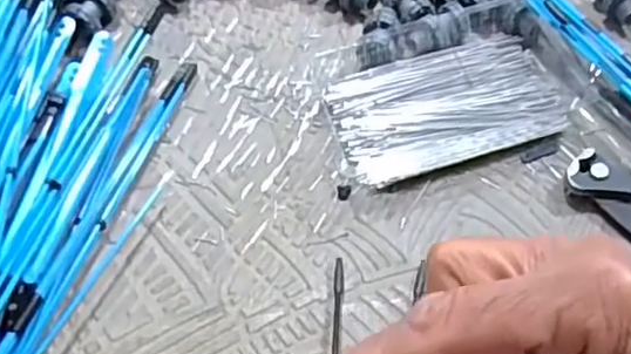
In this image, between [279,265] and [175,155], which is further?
[175,155]

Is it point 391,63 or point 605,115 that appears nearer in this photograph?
point 605,115

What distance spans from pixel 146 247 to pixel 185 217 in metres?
0.026

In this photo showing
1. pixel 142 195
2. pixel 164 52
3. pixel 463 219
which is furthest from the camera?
pixel 164 52

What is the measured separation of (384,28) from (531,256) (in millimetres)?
269

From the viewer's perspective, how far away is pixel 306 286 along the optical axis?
0.362 meters

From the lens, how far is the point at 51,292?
37.1 cm

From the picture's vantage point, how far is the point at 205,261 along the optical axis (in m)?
0.379

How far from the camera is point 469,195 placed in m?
0.380

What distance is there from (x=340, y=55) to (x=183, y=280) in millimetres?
172

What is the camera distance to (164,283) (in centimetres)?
37.6

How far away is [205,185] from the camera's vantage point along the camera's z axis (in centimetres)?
40.9

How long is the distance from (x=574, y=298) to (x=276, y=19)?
35.6 cm

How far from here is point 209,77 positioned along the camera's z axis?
1.499ft

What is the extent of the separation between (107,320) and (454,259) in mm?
224

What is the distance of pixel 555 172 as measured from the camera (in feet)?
1.241

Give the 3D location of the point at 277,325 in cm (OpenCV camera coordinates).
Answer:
(-1.8, 7.2, 35.2)

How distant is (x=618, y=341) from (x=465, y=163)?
23.7 centimetres

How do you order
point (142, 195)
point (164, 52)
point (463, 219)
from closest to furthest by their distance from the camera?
point (463, 219) < point (142, 195) < point (164, 52)

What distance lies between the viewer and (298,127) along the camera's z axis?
1.390 ft

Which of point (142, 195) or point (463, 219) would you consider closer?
point (463, 219)

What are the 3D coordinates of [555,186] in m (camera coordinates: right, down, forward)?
(0.130, 0.005, 0.374)

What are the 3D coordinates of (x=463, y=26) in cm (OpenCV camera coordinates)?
(9.2, -9.3, 43.1)
